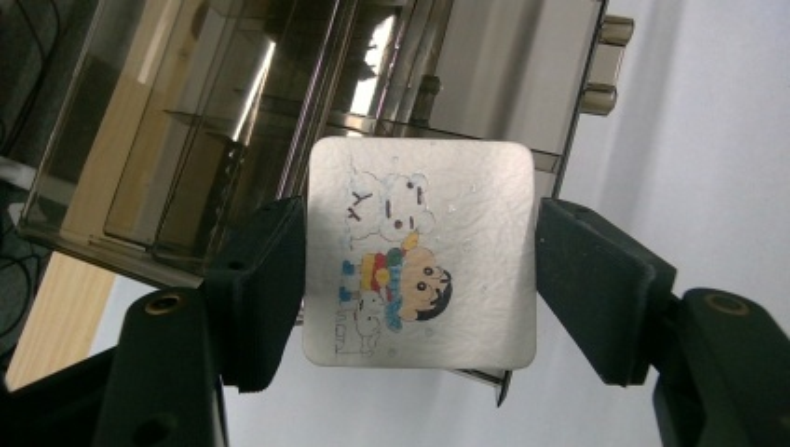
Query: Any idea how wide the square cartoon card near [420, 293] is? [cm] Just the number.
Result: 5.6
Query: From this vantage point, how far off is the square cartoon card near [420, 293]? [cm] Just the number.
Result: 9.9
